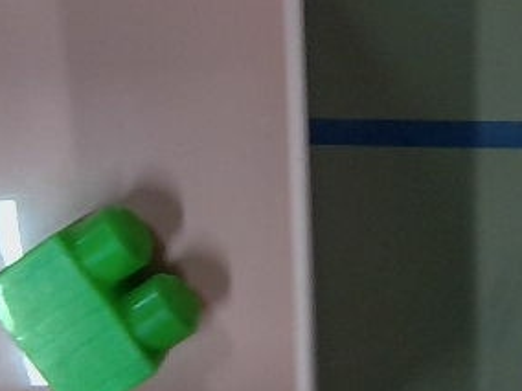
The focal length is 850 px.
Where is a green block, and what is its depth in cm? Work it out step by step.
Location: (94, 325)
Edge pixels: (46, 238), (146, 379)
Size in the image = √((146 - 46)² + (379 - 238)²) = 173 px
Physical size ≈ 6.2 cm
Distance from the camera = focal length · physical size / size in the image = 850 · 6.2 / 173 = 30.5 cm
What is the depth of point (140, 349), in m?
0.310
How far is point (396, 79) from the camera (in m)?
0.317
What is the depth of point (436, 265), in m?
0.329
